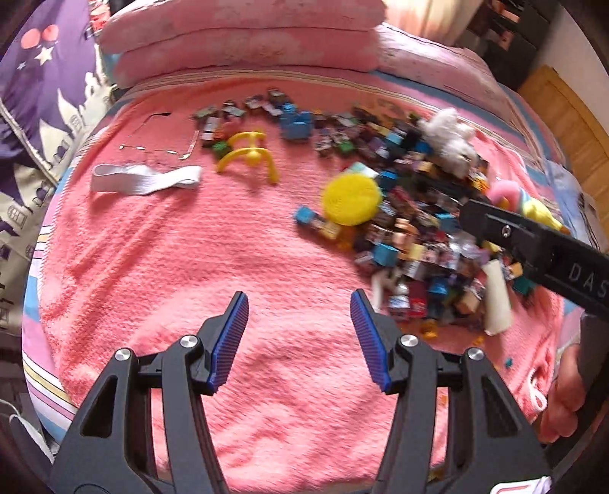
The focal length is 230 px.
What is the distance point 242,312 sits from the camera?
0.364 ft

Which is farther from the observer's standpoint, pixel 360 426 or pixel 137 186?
pixel 137 186

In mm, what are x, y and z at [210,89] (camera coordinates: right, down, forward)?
(-195, -329, 405)

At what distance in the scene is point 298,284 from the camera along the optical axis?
259mm

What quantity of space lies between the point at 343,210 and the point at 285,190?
0.096 metres

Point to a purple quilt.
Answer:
[41, 98]

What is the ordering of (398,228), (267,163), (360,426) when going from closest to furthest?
(360,426) → (398,228) → (267,163)

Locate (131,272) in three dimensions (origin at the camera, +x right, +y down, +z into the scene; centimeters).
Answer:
(-20.6, 3.8, 23.1)

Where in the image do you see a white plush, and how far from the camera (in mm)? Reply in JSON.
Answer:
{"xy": [453, 140], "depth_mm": 278}

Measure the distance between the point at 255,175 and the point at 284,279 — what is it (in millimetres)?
161

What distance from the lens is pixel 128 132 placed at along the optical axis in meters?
0.329

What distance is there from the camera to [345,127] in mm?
381

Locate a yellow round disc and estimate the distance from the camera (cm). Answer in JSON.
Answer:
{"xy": [351, 200], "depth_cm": 27.9}

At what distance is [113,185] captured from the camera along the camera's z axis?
263 mm

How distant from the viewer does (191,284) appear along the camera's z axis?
0.246m

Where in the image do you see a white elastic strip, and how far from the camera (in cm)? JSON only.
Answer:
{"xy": [144, 181], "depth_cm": 28.1}

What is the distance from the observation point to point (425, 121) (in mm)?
313

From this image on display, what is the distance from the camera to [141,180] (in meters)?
0.279

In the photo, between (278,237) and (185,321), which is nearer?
(185,321)

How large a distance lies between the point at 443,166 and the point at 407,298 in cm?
23.0

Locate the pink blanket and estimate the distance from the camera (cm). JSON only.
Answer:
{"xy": [190, 258], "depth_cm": 25.5}

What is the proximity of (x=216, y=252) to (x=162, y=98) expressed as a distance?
1.310 ft
